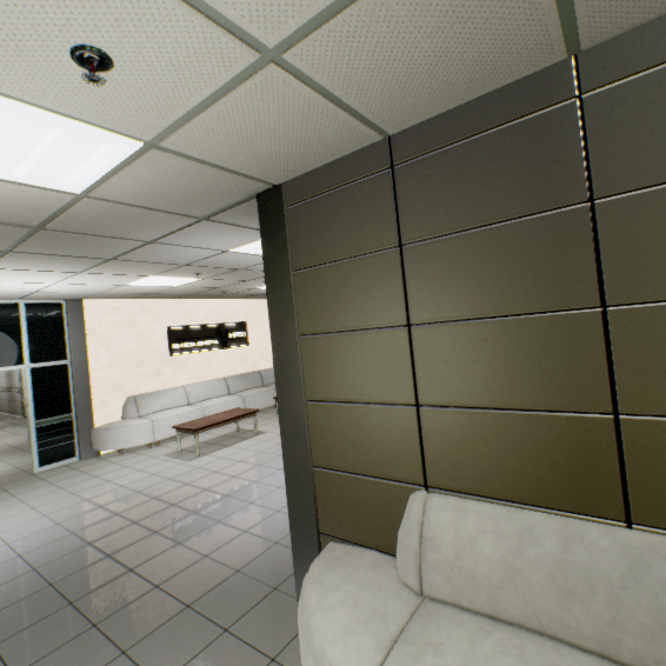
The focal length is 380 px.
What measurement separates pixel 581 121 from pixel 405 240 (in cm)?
103

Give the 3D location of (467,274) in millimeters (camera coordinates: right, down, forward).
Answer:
(762, -331, 2089)

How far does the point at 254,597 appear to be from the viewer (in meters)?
3.21

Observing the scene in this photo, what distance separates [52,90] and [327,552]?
2.99m

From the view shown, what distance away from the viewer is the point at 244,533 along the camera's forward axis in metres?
4.24

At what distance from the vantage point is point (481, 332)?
6.78 ft

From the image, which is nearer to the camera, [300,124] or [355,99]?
[355,99]

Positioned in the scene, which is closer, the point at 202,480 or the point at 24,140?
the point at 24,140

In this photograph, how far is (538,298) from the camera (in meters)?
1.88

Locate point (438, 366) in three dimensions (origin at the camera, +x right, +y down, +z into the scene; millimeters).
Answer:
(632, 196, 2239)

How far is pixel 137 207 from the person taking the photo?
3.10 m

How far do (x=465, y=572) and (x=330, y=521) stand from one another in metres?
1.14

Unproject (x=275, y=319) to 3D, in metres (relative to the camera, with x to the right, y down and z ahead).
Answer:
(-0.45, -0.11, 3.01)

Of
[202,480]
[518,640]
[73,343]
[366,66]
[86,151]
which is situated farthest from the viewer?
[73,343]

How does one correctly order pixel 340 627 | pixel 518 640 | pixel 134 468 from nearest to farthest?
1. pixel 518 640
2. pixel 340 627
3. pixel 134 468

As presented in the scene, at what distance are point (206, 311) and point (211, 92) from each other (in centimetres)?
915

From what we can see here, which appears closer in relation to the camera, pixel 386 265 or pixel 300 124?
pixel 300 124

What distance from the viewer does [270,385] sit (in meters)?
11.4

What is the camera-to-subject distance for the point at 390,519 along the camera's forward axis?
8.30 feet

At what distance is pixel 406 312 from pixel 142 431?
24.6ft

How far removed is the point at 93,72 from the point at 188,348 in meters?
8.95

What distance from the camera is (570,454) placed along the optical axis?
1856mm

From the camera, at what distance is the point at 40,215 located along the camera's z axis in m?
3.08
